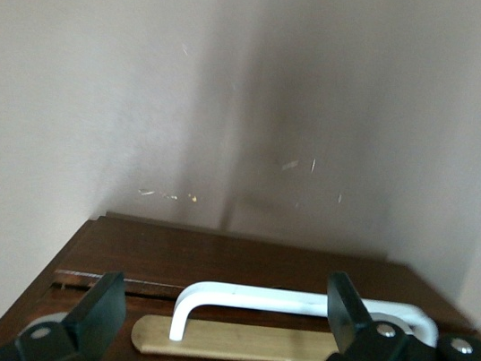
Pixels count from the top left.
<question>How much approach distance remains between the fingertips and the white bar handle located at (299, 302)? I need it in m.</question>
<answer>0.033 metres more.</answer>
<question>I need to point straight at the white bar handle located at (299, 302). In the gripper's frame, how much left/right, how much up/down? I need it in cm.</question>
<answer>It's 4.0 centimetres to the right and 2.9 centimetres down.</answer>
